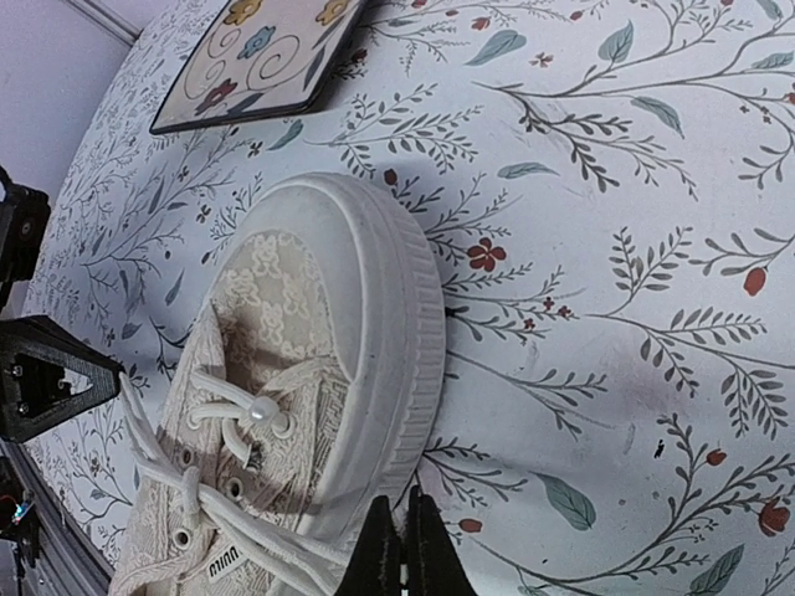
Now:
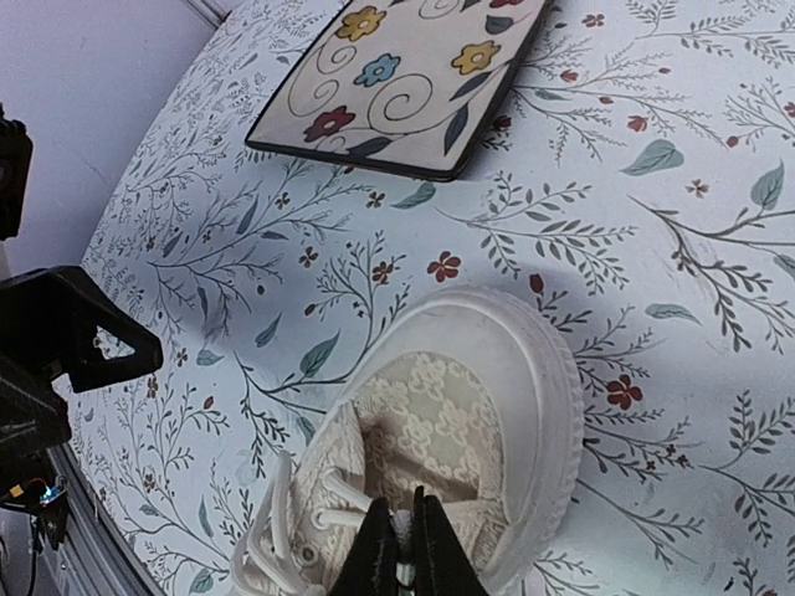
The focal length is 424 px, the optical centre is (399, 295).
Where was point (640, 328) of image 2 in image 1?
[494, 191]
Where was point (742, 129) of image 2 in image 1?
[585, 4]
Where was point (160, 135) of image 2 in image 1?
[87, 153]
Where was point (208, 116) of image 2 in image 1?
[124, 123]
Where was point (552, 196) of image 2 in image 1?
[402, 101]
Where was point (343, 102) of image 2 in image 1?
[228, 76]
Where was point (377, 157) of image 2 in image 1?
[250, 108]
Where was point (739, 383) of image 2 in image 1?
[613, 221]
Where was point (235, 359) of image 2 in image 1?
[150, 323]
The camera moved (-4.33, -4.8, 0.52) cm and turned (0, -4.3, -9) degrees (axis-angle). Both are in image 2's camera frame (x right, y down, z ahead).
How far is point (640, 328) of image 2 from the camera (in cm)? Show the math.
In image 1: (494, 191)
Lens distortion: too large to triangulate
Depth ≈ 15.6 cm
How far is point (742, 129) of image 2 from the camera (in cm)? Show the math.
In image 1: (585, 4)
Lens distortion: too large to triangulate
Depth ≈ 15.5 cm
